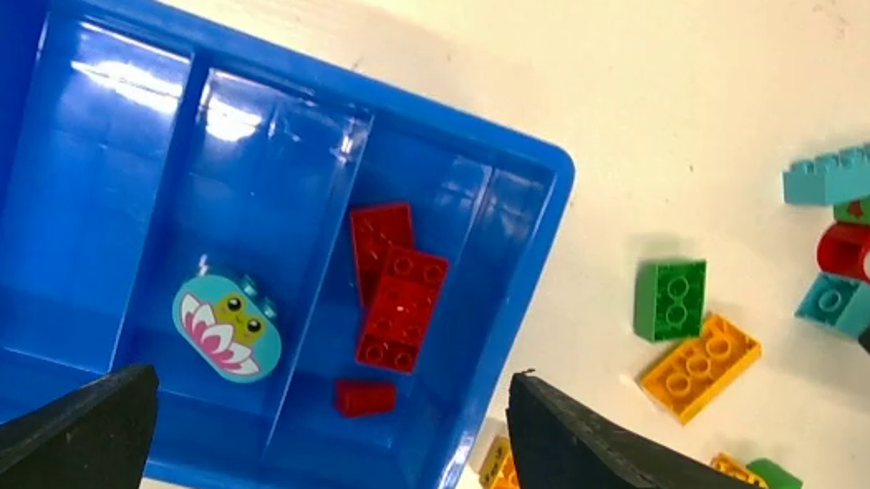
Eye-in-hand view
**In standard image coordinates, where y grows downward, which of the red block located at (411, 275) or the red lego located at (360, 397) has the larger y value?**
the red lego

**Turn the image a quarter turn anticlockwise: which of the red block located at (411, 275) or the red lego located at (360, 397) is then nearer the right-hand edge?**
the red lego

